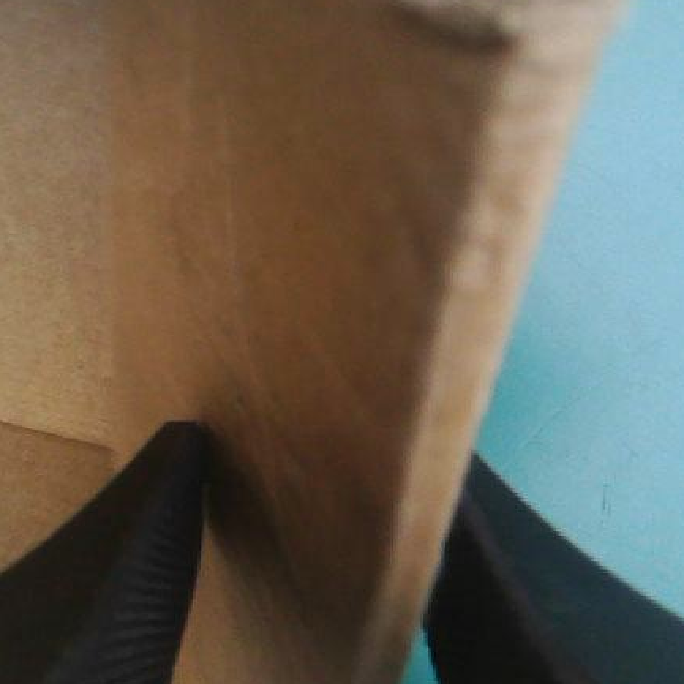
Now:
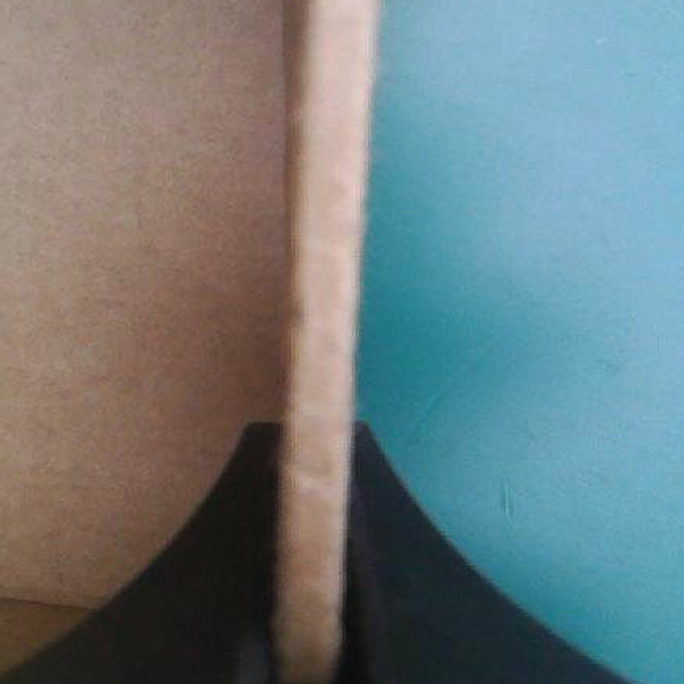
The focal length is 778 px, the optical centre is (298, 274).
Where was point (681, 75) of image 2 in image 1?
out of view
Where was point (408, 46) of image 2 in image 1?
[574, 132]
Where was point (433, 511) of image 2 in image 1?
[541, 505]
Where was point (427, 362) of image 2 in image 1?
[554, 381]
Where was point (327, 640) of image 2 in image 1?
moved
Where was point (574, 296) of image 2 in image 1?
[681, 344]
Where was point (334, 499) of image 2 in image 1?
moved
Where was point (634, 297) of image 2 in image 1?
out of view
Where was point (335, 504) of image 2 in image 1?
moved
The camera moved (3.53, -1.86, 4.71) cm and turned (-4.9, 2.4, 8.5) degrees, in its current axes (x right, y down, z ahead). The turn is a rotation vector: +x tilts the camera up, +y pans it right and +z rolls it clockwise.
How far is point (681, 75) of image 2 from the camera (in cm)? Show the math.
In image 1: out of view, so can't triangulate
Estimated depth ≈ 16.0 cm
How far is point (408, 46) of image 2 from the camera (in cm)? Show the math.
In image 1: (574, 132)
Lens distortion: small
Without the rotation = (574, 132) rotated by (4.9, -2.4, -8.5) degrees = (514, 27)
Parallax in x = 514 - 408 = 106 px
Pixels from centre = 514 - 298 = 216 px
Depth = (focal length * move right - pixels from centre * move ahead) / parallax = (778 * 3.53 - 216 * 4.71) / 106 = (2746.34 - 1017.36) / 106 = 1728.98 / 106 = 16.3 cm
